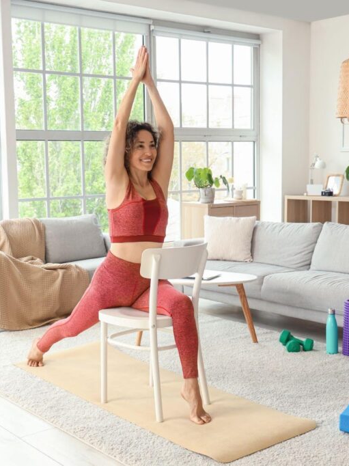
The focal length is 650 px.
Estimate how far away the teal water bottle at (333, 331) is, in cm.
418.8
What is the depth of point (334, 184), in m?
8.078
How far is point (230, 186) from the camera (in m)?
7.932
